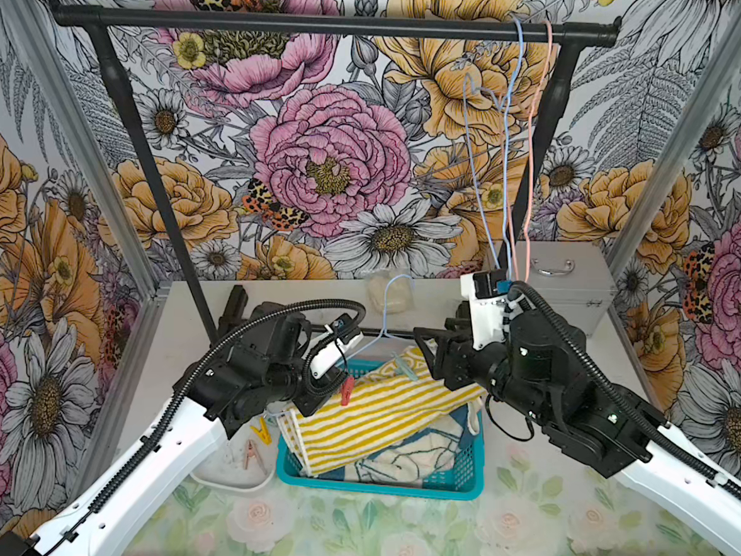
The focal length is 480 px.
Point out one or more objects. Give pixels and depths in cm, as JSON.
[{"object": "pink clothespin on blue towel", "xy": [251, 449], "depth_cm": 93.3}]
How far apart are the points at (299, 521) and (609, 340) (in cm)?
82.5
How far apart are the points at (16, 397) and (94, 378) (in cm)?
22.9
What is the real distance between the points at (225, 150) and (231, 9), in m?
0.262
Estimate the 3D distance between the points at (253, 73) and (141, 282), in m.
0.619
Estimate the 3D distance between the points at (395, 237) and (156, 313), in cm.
62.6
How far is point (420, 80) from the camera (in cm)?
89.3
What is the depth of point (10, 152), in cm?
77.8
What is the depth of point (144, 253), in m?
1.198
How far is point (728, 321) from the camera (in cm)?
87.2
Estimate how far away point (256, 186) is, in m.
1.062
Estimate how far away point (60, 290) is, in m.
0.909
